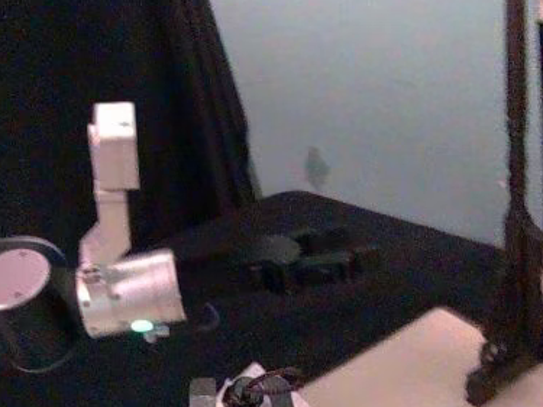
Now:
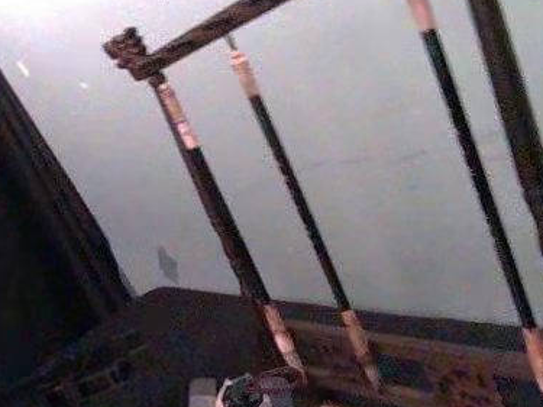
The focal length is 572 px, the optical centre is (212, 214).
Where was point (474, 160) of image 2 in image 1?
out of view
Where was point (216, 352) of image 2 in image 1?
[384, 273]
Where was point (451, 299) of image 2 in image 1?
out of view
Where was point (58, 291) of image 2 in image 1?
[186, 170]
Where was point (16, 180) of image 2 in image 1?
[171, 42]
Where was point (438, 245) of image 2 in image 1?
out of view
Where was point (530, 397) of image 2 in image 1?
out of view
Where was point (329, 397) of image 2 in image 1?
out of view
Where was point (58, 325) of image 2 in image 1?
[179, 203]
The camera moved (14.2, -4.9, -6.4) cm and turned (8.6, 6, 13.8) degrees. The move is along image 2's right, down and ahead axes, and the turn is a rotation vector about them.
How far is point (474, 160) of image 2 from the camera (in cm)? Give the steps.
Same point in image 1: out of view, so can't triangulate
Estimated depth ≈ 25.8 cm
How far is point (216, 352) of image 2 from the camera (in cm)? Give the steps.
Same point in image 1: (384, 273)
Lens distortion: small
Without the rotation = (384, 273) rotated by (-8.6, -6, -13.8) degrees = (343, 322)
Disparity in x = 343 − 216 = 127 px
Pixels from centre = 343 − 212 = 131 px
Depth = (focal length × move right − pixels from centre × move ahead) / disparity = (572 × 14.2 − 131 × (-6.4)) / 127 = (8122.4 − (-838.4)) / 127 = 8960.8 / 127 = 70.6 cm
